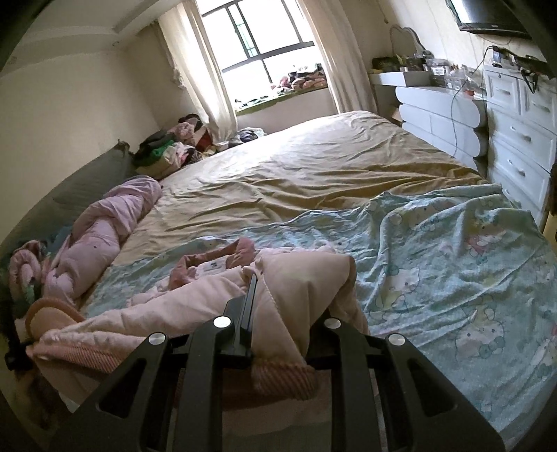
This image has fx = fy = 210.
### Where along the depth axis is the surface at [195, 124], counting from the camera?
about 217 cm

### Where along the depth axis is the surface at [299, 340], counting from the camera?
about 7 cm

### Where along the depth axis is the surface at [128, 157], counting from the camera?
about 175 cm

